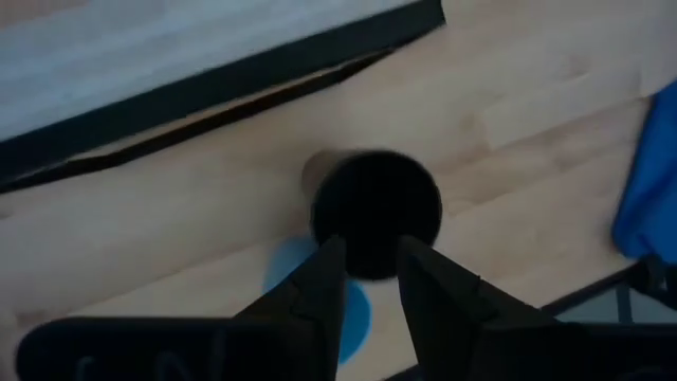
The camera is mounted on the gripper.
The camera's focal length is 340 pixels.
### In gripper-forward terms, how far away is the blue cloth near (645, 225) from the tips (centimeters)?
24.7 cm.

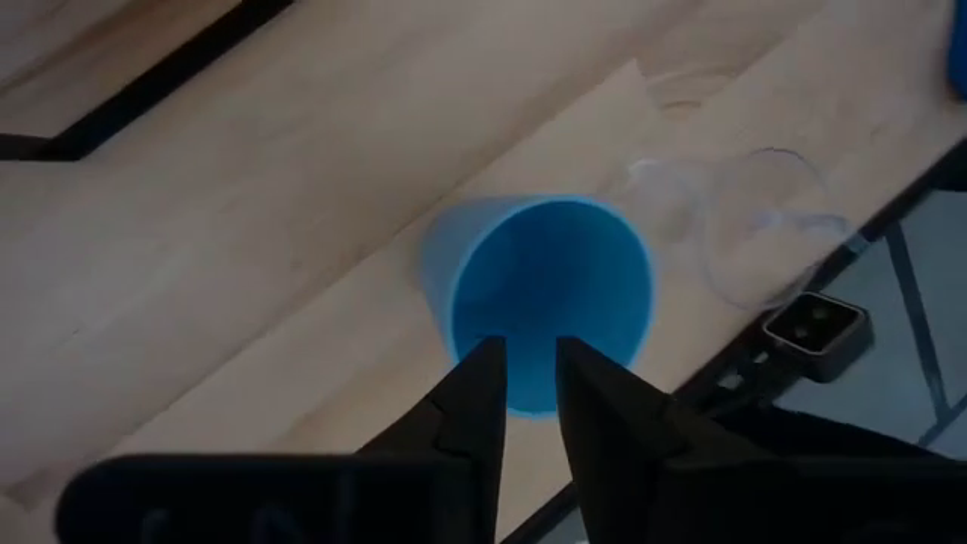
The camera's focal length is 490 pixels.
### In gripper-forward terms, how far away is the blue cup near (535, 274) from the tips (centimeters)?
12.8 cm.

